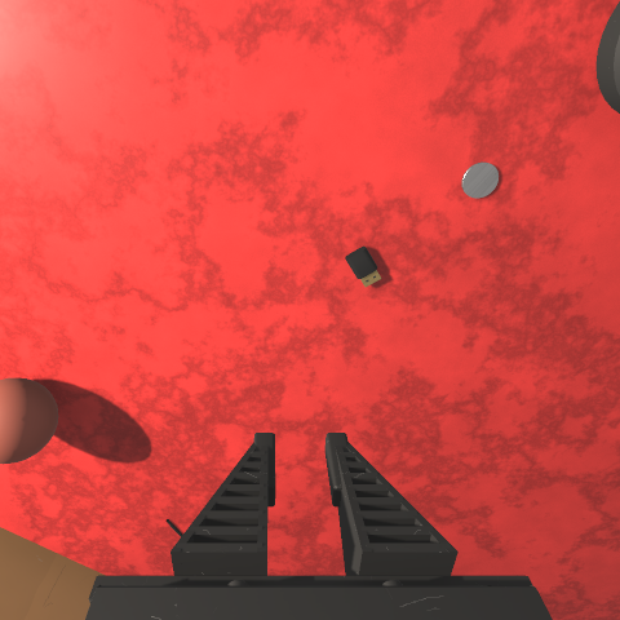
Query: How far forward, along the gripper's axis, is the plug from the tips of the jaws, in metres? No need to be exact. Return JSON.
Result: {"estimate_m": 0.20}
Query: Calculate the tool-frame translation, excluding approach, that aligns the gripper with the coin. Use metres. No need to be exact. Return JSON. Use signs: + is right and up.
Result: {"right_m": 0.13, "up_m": 0.05}
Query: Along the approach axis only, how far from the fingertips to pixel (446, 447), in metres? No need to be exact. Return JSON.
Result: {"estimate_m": 0.20}
